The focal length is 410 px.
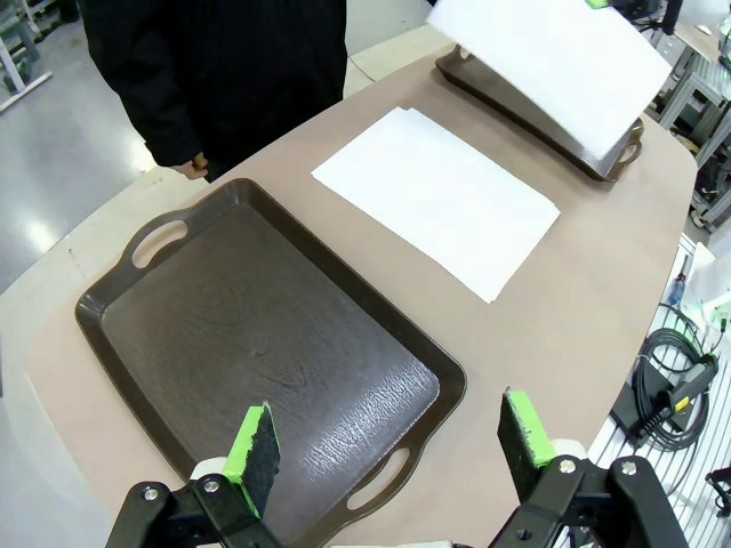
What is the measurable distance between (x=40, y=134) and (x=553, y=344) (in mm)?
2682

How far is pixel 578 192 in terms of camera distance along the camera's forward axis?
59.7cm

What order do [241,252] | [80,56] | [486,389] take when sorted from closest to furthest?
[486,389]
[241,252]
[80,56]

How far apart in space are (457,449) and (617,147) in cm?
63.1

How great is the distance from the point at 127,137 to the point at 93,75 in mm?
854

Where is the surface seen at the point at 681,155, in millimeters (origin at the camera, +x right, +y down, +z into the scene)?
(710, -277, 697)

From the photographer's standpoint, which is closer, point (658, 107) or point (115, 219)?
point (115, 219)

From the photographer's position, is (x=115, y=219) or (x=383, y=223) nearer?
(x=383, y=223)

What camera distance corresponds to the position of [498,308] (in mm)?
490

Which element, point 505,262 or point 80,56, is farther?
point 80,56

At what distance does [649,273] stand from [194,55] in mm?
785

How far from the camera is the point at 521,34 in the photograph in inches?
16.58

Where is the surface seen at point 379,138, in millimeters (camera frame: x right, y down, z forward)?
(25, -216, 608)

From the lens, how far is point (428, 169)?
58.6 cm

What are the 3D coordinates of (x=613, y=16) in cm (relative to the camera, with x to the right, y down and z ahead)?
(31.8, -33.4, 37.7)

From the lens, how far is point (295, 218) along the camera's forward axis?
0.491 m

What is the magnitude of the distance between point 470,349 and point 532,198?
26.9 centimetres

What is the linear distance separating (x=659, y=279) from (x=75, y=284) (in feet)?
6.084

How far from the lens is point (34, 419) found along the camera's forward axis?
44.71 inches

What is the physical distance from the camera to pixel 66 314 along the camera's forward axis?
436 mm

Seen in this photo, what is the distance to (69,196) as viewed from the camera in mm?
1593

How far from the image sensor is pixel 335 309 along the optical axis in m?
0.467

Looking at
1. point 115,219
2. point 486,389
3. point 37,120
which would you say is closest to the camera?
point 486,389
